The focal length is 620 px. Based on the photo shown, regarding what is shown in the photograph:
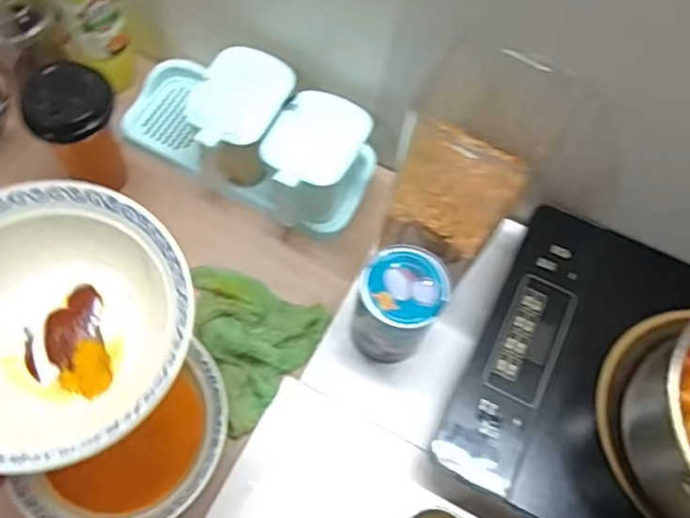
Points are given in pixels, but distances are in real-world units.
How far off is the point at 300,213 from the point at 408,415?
234 mm

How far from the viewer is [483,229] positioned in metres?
0.54

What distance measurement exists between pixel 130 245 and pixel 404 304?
22.7cm

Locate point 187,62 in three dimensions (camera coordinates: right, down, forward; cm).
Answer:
(-18.7, -23.3, 72.5)

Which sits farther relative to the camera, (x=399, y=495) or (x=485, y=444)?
(x=399, y=495)

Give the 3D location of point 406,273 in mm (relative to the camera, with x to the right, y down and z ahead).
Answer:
(51, 13, 533)

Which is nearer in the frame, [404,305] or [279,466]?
[404,305]

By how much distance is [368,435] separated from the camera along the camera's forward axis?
60.1 centimetres

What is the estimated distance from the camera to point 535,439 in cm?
54.1

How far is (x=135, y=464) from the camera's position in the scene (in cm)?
53.2

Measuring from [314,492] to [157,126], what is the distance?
437 millimetres

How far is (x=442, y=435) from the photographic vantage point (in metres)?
0.54

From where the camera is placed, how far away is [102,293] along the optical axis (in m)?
0.43

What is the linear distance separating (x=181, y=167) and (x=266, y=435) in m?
0.32

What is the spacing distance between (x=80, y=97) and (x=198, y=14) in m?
0.21

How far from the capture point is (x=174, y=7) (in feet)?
2.24

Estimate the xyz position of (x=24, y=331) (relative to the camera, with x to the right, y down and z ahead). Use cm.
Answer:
(-22.3, 5.0, 41.7)

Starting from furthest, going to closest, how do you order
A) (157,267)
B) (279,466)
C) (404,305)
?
(279,466) > (404,305) > (157,267)

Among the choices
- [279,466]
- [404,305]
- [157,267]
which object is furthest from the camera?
[279,466]

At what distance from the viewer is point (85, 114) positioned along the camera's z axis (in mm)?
553

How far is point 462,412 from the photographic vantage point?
542mm

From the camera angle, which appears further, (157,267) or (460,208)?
(460,208)

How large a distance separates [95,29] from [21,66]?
11.5cm
